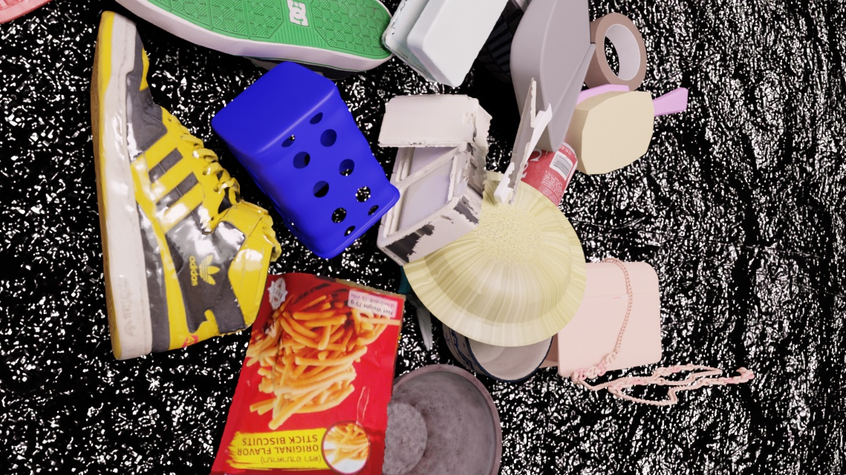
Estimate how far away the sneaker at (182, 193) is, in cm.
49.1
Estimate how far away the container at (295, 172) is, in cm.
51.9
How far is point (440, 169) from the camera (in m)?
0.515
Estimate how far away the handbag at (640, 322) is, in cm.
70.0
